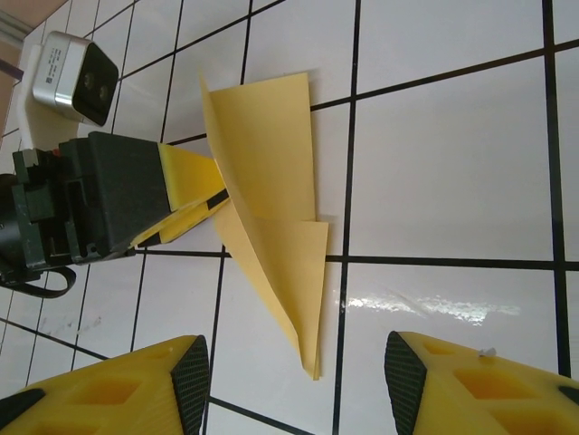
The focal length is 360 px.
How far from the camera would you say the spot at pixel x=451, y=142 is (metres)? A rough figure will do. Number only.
0.18
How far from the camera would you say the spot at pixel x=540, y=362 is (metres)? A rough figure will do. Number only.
0.15
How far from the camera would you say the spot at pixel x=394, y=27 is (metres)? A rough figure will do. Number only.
0.21
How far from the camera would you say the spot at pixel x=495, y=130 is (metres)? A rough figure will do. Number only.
0.17
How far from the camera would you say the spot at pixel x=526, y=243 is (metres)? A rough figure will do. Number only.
0.16
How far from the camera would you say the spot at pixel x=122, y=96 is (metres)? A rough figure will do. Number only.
0.40
